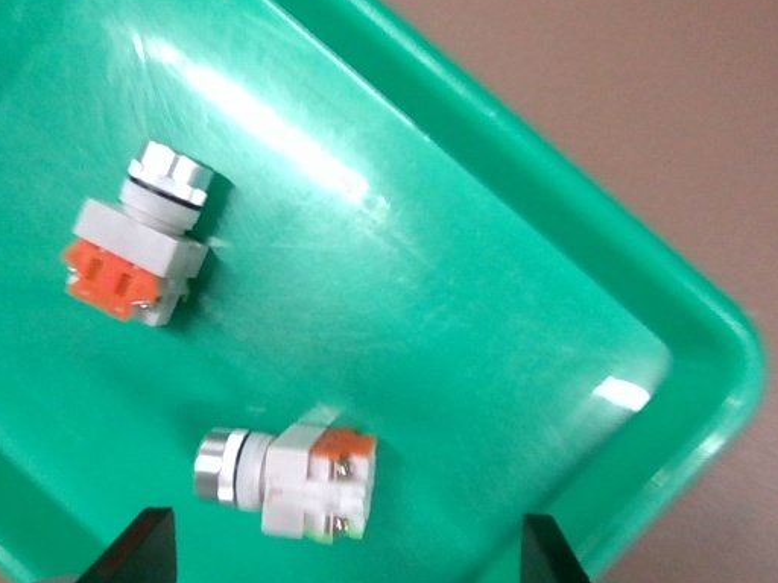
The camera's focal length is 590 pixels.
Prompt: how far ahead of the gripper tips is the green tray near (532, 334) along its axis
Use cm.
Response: ~6.7 centimetres.

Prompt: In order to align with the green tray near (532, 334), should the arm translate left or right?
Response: Right.

